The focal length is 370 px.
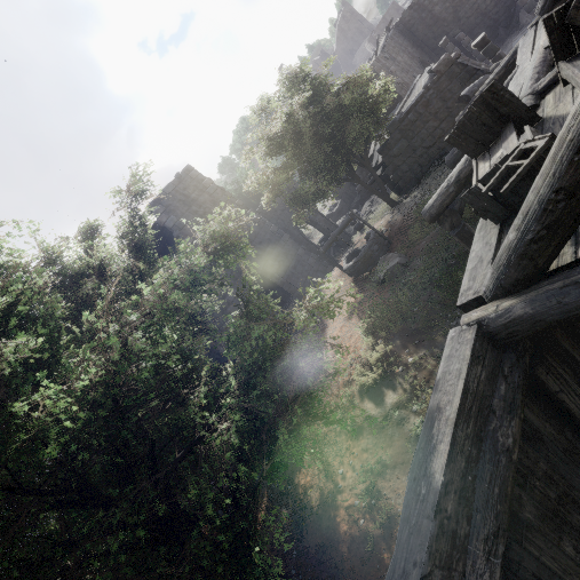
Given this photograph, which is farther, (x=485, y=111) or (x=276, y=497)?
(x=276, y=497)

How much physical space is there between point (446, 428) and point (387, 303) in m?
8.08

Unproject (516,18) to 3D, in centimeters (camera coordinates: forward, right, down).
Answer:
(2654, 1568, -1869)

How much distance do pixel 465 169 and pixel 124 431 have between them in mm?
7630

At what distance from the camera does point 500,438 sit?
10.5ft

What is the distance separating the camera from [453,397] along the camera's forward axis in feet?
10.9

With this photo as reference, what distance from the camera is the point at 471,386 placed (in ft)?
11.0

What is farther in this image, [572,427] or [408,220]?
[408,220]

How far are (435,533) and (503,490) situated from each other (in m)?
0.81

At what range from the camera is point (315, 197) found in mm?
16303

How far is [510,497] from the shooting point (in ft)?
9.86

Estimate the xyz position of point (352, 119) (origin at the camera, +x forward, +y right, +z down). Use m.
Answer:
(14.07, 2.35, -6.34)

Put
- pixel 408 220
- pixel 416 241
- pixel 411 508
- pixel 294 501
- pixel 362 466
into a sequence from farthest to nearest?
1. pixel 408 220
2. pixel 416 241
3. pixel 294 501
4. pixel 362 466
5. pixel 411 508

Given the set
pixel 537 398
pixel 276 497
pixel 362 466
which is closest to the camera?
pixel 537 398

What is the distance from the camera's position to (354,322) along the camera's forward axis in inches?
459

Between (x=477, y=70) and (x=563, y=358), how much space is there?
13.0 m

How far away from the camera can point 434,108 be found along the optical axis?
49.0ft

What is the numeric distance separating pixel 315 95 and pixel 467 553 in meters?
16.4

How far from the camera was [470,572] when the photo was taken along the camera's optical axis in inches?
102

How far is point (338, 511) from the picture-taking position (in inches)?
279

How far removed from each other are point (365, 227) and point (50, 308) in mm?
20308

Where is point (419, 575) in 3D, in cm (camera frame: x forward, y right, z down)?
(243, 89, 196)

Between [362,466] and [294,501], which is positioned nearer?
[362,466]
